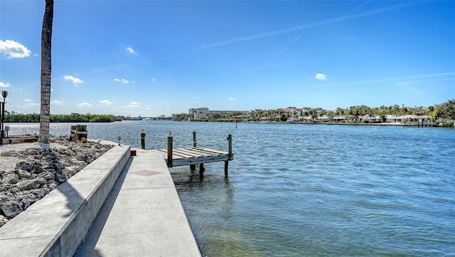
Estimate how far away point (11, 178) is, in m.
5.387
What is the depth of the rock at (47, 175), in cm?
593.0
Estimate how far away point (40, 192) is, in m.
4.945
